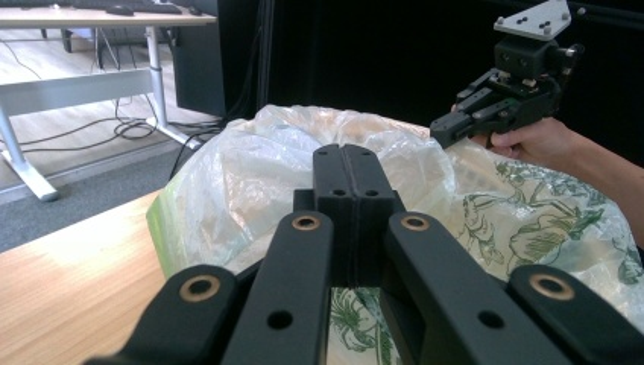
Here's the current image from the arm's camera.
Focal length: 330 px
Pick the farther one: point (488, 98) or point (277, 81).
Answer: Point (277, 81) is further.
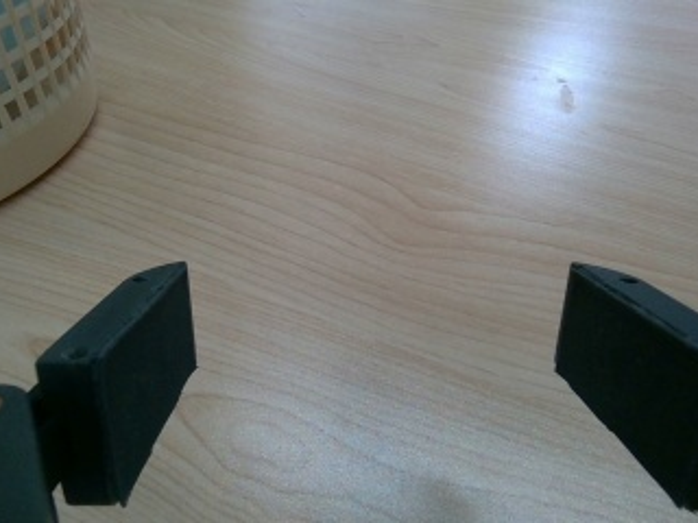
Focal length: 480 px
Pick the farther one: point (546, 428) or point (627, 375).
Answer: Point (546, 428) is further.
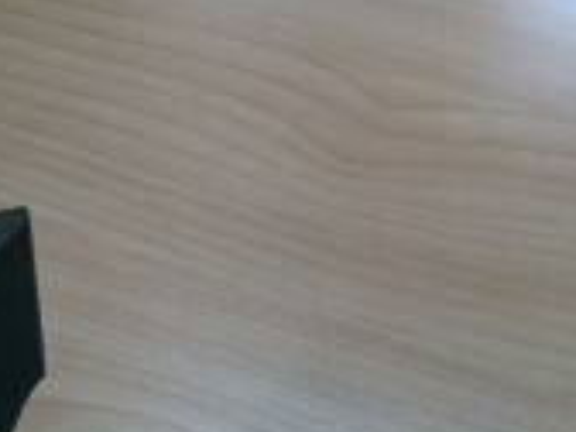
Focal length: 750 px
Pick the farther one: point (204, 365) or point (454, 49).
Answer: Point (454, 49) is further.
